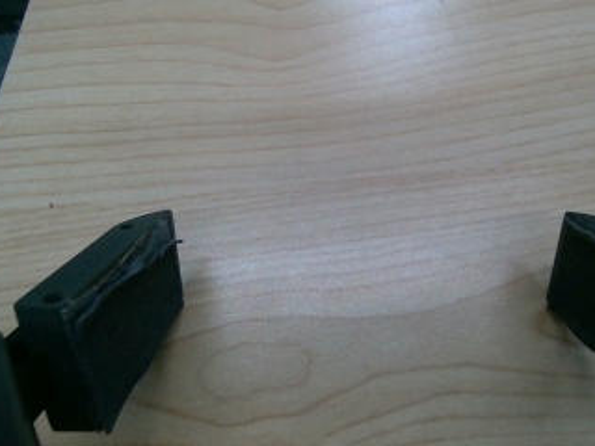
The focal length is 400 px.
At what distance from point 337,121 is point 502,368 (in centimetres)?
10.3

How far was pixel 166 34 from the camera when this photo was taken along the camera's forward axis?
0.186 m

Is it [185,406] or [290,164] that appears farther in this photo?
[290,164]

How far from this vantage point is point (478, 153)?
0.480 feet

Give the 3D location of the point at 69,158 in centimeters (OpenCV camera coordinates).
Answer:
(-8.5, -2.4, 15.6)

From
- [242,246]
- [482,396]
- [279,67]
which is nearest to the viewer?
[482,396]

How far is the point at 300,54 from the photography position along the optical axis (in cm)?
17.5

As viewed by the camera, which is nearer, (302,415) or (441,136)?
(302,415)

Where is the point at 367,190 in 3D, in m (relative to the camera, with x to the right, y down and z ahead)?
(0.025, -0.012, 0.142)

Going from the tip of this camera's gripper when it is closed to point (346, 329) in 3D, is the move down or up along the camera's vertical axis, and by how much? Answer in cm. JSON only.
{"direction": "down", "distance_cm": 2.6}

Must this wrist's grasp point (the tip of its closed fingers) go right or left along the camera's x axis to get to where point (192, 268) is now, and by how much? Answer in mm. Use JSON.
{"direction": "left", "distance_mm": 51}

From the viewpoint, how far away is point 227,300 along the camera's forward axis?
0.127 metres

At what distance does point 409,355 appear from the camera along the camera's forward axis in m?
0.115

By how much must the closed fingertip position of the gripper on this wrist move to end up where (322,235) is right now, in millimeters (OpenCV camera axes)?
(-9, -2, 24)

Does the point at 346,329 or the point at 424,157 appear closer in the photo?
the point at 346,329

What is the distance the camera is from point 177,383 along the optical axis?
4.60 inches

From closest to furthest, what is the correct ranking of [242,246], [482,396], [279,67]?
[482,396] → [242,246] → [279,67]

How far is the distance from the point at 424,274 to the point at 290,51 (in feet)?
0.370

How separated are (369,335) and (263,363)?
0.105ft

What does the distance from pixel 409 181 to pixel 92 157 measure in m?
0.119

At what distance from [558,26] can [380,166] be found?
0.114 meters

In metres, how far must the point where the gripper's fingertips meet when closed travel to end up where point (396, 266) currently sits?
0.023

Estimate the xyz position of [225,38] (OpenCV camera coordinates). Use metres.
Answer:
(-0.032, -0.083, 0.182)

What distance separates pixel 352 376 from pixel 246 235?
56 mm

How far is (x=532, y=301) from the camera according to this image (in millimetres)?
120

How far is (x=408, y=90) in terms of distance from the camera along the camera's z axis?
0.162 m

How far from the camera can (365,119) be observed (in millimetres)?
157
